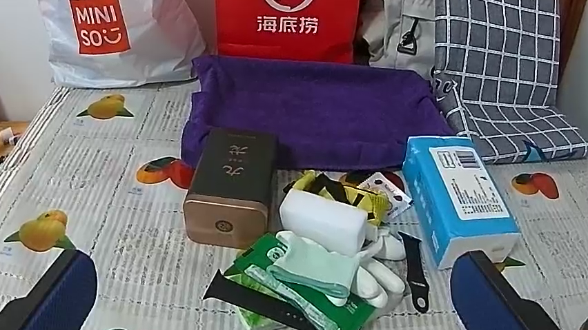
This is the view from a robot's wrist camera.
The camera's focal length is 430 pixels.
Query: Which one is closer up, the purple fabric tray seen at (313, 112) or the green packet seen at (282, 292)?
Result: the green packet
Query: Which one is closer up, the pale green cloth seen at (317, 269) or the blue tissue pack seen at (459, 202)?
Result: the pale green cloth
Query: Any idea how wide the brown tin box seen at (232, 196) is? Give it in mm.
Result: around 80 millimetres
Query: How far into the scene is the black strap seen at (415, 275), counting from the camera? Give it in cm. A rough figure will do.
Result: around 40 centimetres
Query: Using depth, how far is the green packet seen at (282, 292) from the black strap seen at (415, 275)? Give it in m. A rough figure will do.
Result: around 0.14 metres
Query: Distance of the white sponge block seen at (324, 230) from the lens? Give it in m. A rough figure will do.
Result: around 0.39 metres
